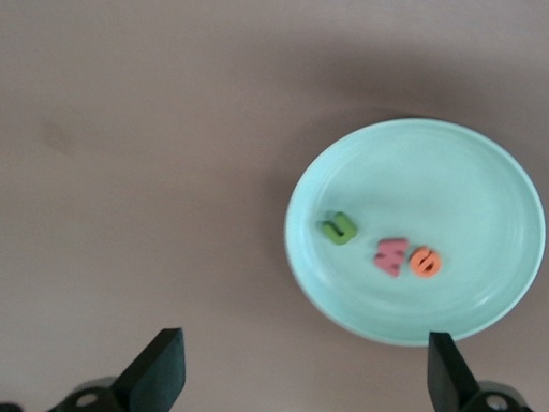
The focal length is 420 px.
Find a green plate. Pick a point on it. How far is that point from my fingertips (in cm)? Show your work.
Where the fingertips would meet: at (309, 339), depth ~ 16.4 cm
Green plate: at (416, 231), depth ~ 34.3 cm
Ahead = object depth - fingertip depth = 34.3 - 16.4 = 17.9 cm
Right of the fingertips ~ 7.6 cm
Down from the fingertips ~ -2.4 cm
Straight-line distance = sqrt(ahead**2 + right**2 + down**2) = sqrt(17.9**2 + 7.6**2 + (-2.4)**2) = 19.6 cm
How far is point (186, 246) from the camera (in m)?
0.390
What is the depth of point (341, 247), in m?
0.357
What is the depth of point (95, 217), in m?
0.394
